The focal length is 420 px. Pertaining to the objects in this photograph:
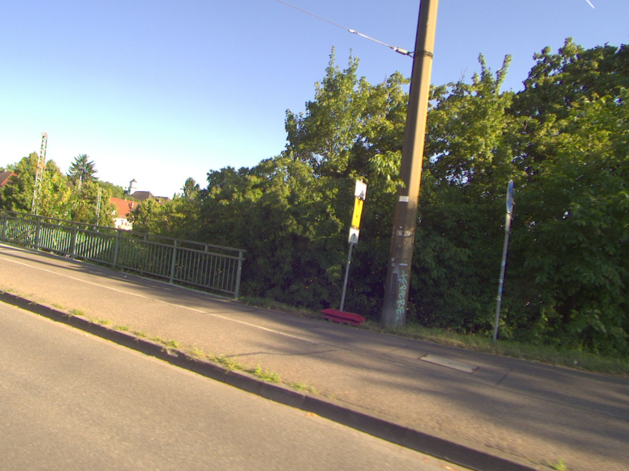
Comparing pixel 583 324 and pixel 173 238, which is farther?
pixel 173 238

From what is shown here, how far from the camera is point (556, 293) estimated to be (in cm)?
953

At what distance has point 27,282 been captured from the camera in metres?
8.38

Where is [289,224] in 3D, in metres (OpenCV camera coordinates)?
(-0.58, -0.25, 9.53)

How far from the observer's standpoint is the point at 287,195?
10.0 m

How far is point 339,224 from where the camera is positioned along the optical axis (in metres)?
9.53

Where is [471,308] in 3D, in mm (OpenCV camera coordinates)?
(3488, 1569, 9716)

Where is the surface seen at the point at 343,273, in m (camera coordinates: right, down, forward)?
(0.72, 0.91, 10.73)

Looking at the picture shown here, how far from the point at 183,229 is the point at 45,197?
300 inches

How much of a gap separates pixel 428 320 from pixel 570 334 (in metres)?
3.10

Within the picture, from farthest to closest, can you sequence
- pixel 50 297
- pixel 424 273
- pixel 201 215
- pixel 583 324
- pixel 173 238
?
pixel 201 215
pixel 173 238
pixel 424 273
pixel 583 324
pixel 50 297

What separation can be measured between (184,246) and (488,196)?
8.86 m

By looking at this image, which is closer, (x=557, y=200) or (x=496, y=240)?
(x=557, y=200)

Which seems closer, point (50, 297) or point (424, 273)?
point (50, 297)

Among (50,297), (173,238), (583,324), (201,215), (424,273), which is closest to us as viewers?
(50,297)

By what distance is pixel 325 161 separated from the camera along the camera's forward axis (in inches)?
484

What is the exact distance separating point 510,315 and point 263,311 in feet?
18.4

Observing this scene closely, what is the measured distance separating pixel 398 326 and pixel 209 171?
8.90 metres

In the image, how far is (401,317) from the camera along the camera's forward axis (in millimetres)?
9265

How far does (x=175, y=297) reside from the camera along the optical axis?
30.2 feet

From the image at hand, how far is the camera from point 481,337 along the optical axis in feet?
30.8

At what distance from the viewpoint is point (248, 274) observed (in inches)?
453

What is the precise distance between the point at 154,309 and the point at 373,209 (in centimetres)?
532
